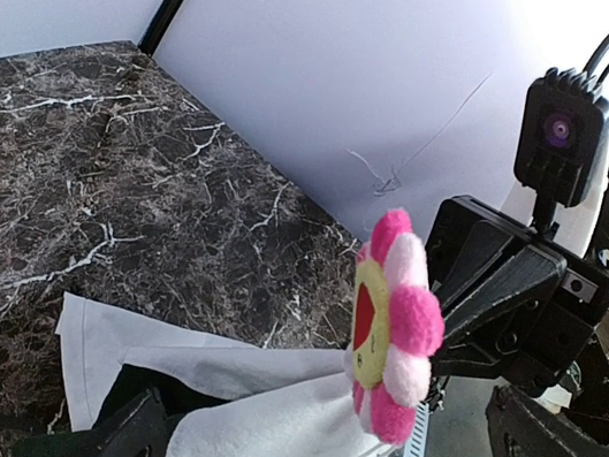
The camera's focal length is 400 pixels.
> Measure the straight-line distance from pixel column 62, row 394 to pixel column 225, row 143. [centimetres]
52.0 centimeters.
> Could you check which is nearer to the camera, pixel column 296, row 321 or pixel column 473, row 108?
Pixel column 296, row 321.
> i need the depth for pixel column 62, row 394
[centimetres]
27.5 centimeters.
> If I'm looking through this camera, how far away is pixel column 225, row 143? [centimetres]
69.8 centimeters.
